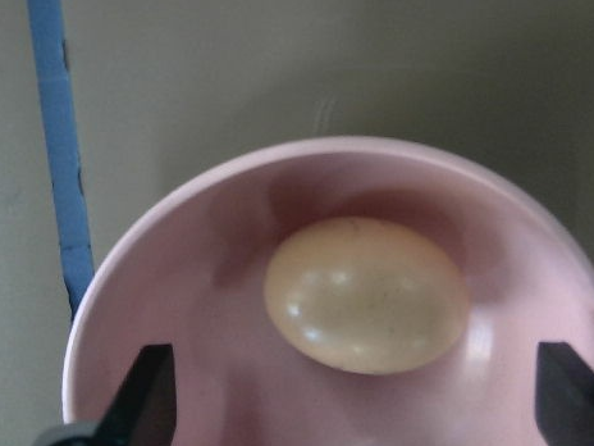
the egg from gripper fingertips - 1.8 cm
